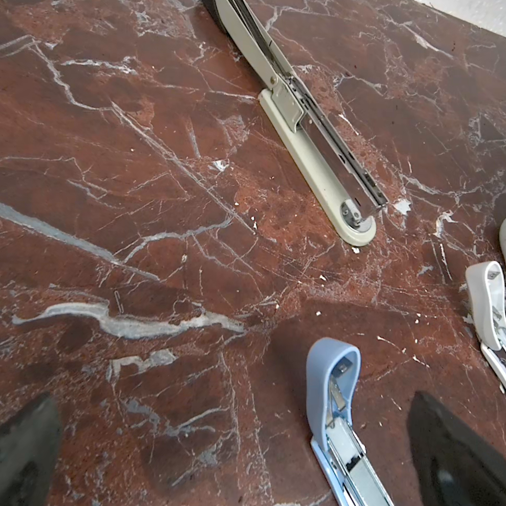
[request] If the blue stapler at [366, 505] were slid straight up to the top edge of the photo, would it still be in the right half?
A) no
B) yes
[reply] B)
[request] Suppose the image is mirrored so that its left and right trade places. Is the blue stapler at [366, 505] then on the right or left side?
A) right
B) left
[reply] B)
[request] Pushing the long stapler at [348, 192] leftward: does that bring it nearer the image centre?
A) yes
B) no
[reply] A)
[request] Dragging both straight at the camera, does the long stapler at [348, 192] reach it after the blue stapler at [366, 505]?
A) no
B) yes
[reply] B)
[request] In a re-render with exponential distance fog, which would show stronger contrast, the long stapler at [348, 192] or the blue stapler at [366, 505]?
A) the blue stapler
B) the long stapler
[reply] A)
